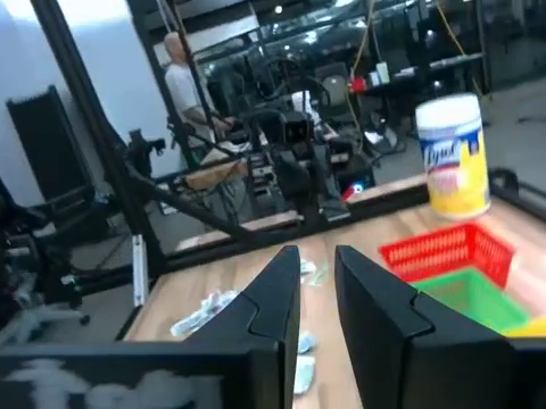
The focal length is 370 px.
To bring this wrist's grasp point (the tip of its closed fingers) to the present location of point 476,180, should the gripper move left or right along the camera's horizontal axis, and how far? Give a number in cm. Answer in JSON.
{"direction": "right", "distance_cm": 35.1}

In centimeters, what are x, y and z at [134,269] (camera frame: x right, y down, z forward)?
(-28.6, 13.6, 78.3)

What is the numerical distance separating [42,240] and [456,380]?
3.031 feet

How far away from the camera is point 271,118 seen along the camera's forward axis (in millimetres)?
658

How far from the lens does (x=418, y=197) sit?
0.803m

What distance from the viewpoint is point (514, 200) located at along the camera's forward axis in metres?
0.667

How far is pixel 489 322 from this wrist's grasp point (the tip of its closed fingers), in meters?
0.396

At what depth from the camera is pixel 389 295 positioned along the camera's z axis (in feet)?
0.251

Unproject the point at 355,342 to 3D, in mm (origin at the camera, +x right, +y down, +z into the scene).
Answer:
(21, 35, 94)

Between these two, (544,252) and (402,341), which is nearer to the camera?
(402,341)

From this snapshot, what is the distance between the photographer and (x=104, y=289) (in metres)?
0.855

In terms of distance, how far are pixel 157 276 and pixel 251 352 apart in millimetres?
852

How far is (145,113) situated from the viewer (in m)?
2.465

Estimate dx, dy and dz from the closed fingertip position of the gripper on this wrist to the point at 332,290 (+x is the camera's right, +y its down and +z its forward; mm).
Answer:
(80, 118, 480)

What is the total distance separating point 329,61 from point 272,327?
4288 millimetres

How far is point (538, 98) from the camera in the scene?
4522 millimetres

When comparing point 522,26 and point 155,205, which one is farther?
point 522,26

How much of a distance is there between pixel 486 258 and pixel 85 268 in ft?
2.702

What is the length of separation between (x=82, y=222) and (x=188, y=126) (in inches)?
71.89

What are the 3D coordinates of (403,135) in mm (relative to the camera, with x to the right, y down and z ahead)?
(1536, -810, 4307)

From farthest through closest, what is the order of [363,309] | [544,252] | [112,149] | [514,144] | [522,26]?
1. [522,26]
2. [514,144]
3. [112,149]
4. [544,252]
5. [363,309]

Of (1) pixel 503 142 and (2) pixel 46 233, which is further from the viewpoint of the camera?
(1) pixel 503 142

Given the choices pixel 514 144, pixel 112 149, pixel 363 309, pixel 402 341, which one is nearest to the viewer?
pixel 402 341

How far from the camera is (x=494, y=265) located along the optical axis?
0.453 metres

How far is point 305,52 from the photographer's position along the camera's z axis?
3.935 m

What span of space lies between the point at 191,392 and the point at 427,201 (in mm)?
831

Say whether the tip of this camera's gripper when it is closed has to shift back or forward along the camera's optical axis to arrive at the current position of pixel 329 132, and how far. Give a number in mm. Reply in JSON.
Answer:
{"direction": "forward", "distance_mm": 527}
